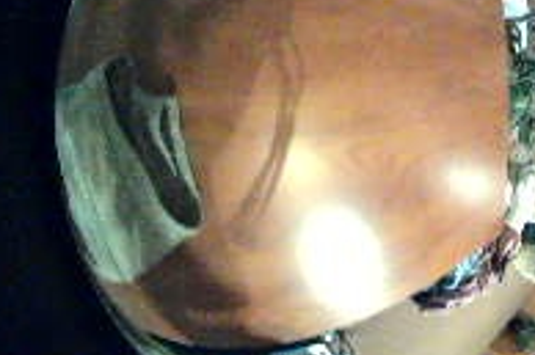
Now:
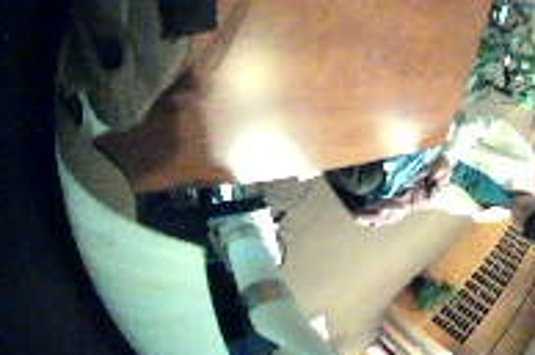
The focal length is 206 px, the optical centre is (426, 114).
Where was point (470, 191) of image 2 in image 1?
out of view
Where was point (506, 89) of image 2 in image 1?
out of view
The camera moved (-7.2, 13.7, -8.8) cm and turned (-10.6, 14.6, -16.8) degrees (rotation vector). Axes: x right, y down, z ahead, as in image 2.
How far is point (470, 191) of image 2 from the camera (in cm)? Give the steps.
Same point in image 1: out of view, so can't triangulate
Depth ~ 98.2 cm
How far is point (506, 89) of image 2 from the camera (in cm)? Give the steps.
Same point in image 1: out of view, so can't triangulate
Depth ~ 112.4 cm
